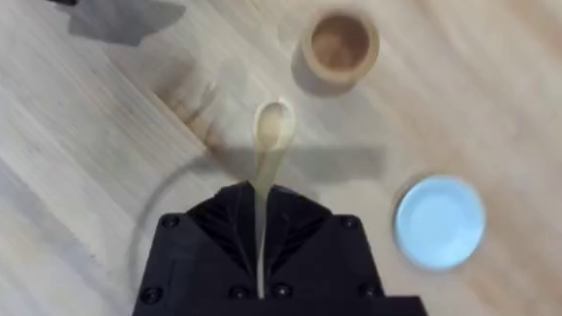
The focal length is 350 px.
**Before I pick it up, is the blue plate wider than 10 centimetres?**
no

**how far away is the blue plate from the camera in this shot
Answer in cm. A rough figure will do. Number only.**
32

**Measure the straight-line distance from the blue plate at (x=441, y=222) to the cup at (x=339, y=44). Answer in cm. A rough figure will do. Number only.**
18

